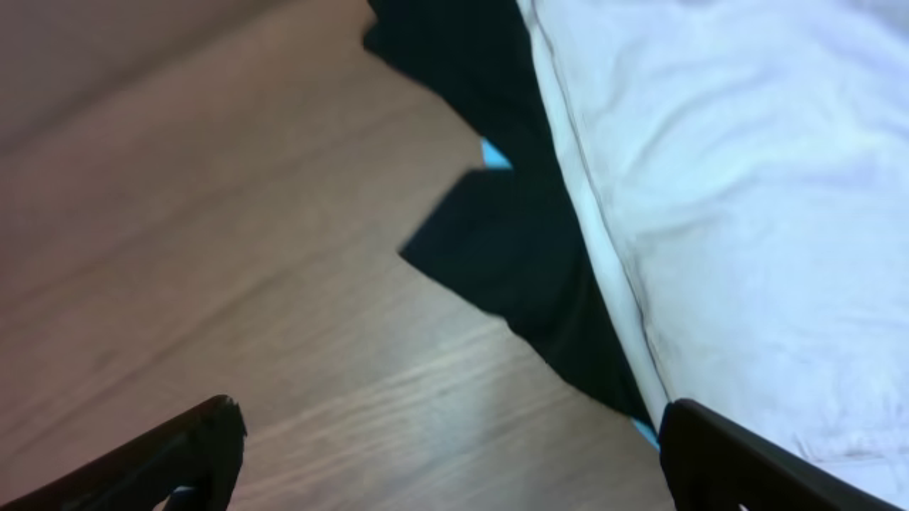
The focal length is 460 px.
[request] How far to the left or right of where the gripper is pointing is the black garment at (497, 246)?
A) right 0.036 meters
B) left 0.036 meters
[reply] A)
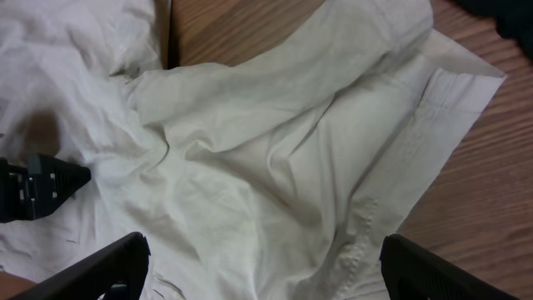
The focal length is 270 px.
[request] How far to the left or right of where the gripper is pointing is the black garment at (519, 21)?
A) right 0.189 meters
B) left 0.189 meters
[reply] A)
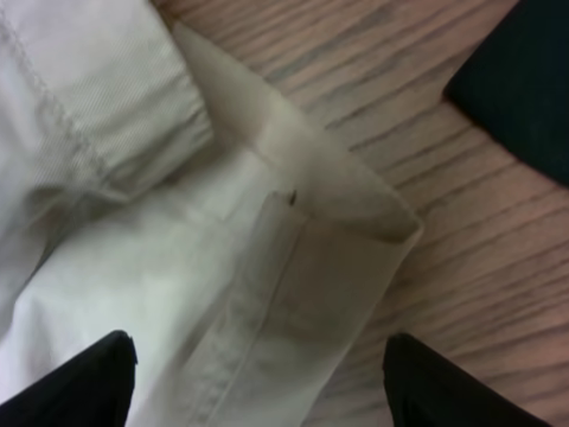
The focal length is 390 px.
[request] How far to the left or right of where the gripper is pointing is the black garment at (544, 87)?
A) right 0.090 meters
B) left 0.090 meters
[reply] A)
